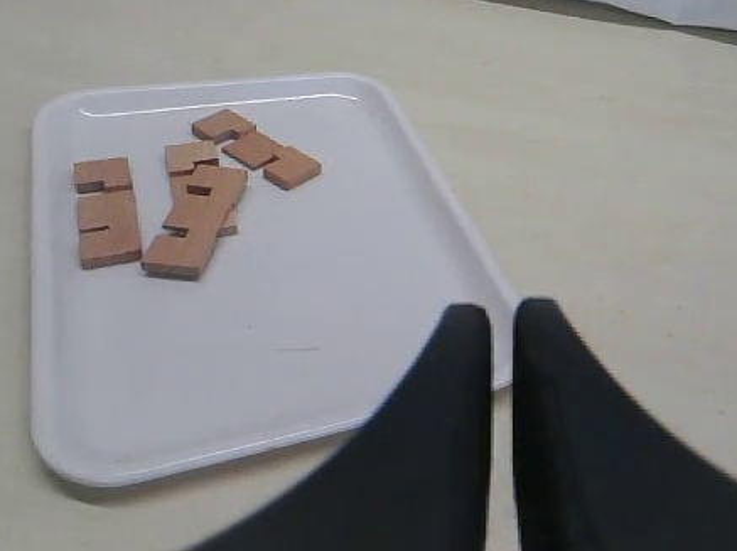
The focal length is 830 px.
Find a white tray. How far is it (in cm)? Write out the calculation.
Pixel: (162, 378)
Edge pixels: (33, 293), (492, 261)
Span in pixels = √((492 - 33)² + (293 - 261)²) = 460 px
True span ≈ 19.9 cm
Depth = focal length × true span / span in pixels = 830 × 19.9 / 460 = 35.9 cm
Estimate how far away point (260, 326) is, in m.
0.357
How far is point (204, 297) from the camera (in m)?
0.366
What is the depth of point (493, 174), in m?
0.476
